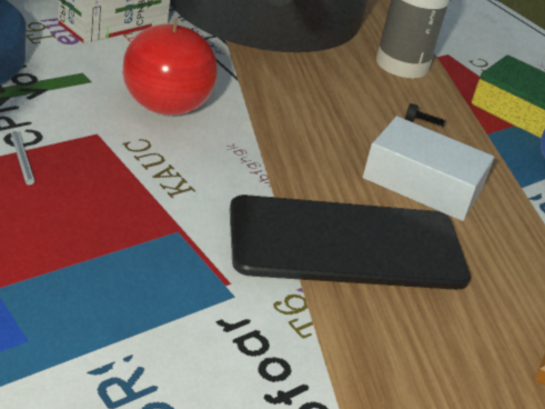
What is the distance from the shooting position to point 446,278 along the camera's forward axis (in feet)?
1.981

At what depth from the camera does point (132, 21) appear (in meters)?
0.810

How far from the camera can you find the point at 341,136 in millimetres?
737

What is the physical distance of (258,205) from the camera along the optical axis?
0.634 m

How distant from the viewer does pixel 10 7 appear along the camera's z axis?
29.32 inches

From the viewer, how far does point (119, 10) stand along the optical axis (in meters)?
0.793

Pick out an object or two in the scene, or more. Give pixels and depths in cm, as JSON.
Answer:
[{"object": "bottle", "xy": [416, 11], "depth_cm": 79.5}, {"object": "box", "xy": [427, 167], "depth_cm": 66.2}, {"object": "bolt", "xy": [423, 116], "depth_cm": 76.6}, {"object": "phone", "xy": [345, 243], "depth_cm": 61.6}]

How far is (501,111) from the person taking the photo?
31.53 inches
